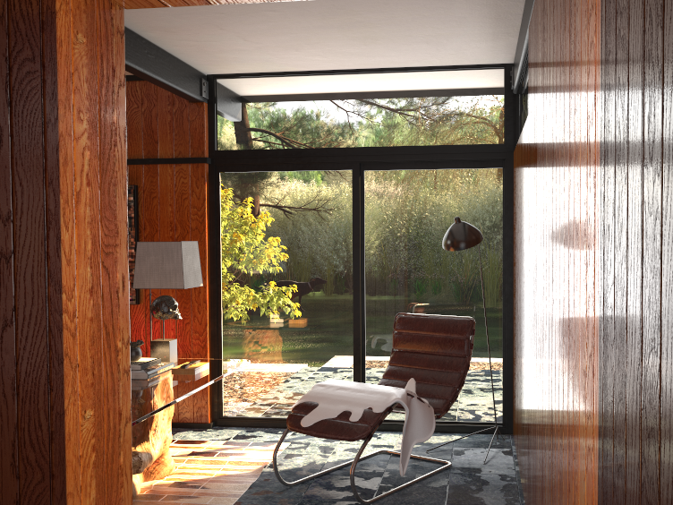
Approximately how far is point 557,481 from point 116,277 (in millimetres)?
1405

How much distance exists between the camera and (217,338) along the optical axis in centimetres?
586

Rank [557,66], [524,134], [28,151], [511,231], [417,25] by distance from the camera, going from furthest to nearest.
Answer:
[511,231] → [417,25] → [524,134] → [557,66] → [28,151]

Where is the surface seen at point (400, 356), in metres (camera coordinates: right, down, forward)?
(0.42, 0.68, 5.14)

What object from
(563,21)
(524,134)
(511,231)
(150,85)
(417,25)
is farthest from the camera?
(150,85)

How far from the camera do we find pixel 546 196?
2.75m

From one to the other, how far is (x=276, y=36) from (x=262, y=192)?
1.36 metres

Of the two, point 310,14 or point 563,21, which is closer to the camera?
point 563,21

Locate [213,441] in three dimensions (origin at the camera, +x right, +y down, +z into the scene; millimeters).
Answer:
(-838, 1292, 5418)

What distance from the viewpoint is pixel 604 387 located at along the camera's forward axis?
1451 millimetres

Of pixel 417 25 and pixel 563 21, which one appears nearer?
pixel 563 21

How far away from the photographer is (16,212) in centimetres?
156

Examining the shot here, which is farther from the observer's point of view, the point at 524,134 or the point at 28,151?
the point at 524,134

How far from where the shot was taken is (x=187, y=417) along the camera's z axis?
19.2 feet

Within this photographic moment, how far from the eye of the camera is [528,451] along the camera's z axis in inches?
147

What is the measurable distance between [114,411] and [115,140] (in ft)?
2.18

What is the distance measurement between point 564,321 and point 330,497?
2420 mm

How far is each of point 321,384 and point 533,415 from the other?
151 centimetres

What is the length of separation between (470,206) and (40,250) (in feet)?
13.9

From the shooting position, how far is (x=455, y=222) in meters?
4.92

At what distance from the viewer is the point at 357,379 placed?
569 cm

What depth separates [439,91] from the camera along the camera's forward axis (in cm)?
556

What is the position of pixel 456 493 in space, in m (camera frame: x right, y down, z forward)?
(0.65, 1.30, 4.22)
